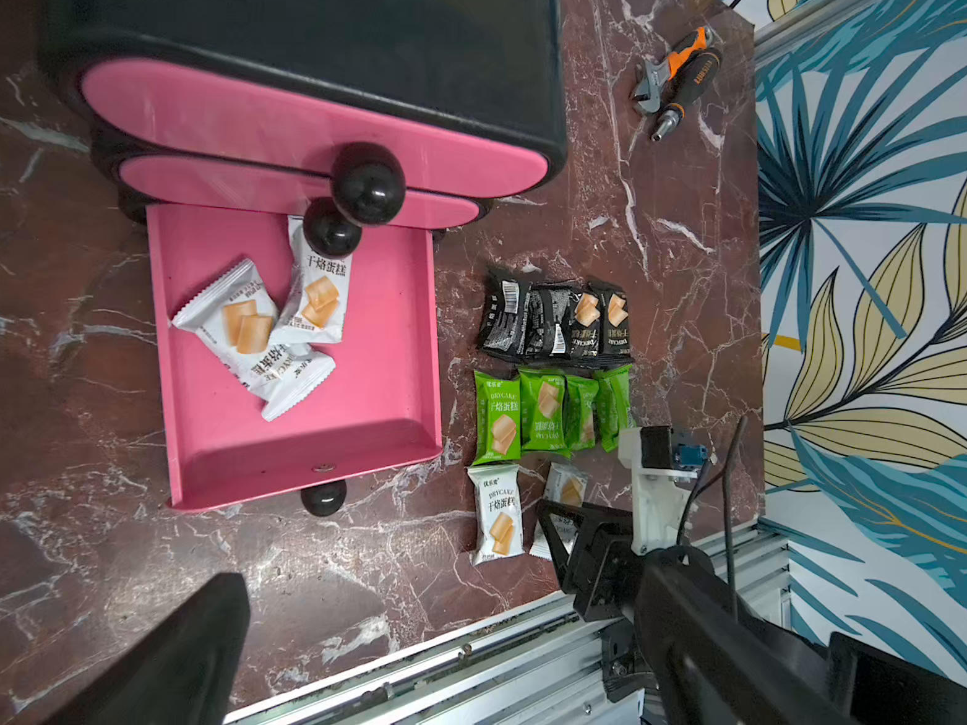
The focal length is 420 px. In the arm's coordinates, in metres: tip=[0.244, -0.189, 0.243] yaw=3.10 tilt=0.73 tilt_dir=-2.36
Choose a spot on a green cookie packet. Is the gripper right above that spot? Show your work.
Green cookie packet: at (541, 398)
Where the gripper would land: (271, 443)
Gap right in the image ≈ 0.233 m
Gap up in the image ≈ 0.023 m
Image right, in the arm's axes = (cos(yaw), sin(yaw)) = (cos(3.10), sin(3.10)) = (-0.999, 0.042)
Image up, in the arm's axes = (-sin(yaw), cos(yaw)) = (-0.042, -0.999)
Move = gap right · image right + gap up · image up = 0.233 · (-0.999, 0.042) + 0.023 · (-0.042, -0.999) = (-0.234, -0.013) m
New position = tip + move = (0.244, -0.189) + (-0.234, -0.013) = (0.010, -0.202) m
Distance to move = √((-0.234)² + (-0.013)²) = 0.234 m
Lined up (within 0.02 m)? 0.234 ≥ 0.02, so no
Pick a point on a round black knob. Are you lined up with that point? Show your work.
Round black knob: at (367, 172)
Where the gripper would land: (271, 443)
Gap right in the image ≈ 0.007 m
Gap up in the image ≈ 0.118 m
Image right, in the arm's axes = (cos(yaw), sin(yaw)) = (cos(3.10), sin(3.10)) = (-0.999, 0.042)
Image up, in the arm's axes = (-sin(yaw), cos(yaw)) = (-0.042, -0.999)
Move = gap right · image right + gap up · image up = 0.007 · (-0.999, 0.042) + 0.118 · (-0.042, -0.999) = (-0.012, -0.118) m
New position = tip + move = (0.244, -0.189) + (-0.012, -0.118) = (0.232, -0.307) m
Distance to move = √((-0.012)² + (-0.118)²) = 0.119 m
Lined up (within 0.02 m)? 0.119 ≥ 0.02, so no
